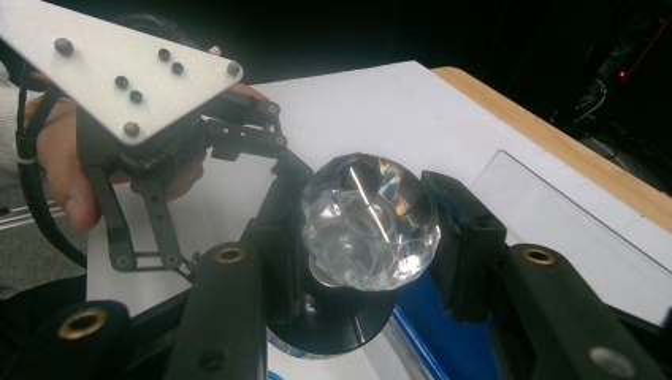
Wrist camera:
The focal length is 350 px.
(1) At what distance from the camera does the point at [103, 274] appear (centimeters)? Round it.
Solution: That's 26 cm.
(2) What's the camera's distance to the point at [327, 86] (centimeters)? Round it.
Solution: 50 cm.
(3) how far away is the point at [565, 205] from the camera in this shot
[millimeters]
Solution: The depth is 228 mm.
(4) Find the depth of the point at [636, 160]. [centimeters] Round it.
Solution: 161 cm.
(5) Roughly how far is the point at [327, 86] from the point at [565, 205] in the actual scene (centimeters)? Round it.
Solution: Straight line: 36 cm.
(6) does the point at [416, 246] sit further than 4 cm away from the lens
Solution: Yes
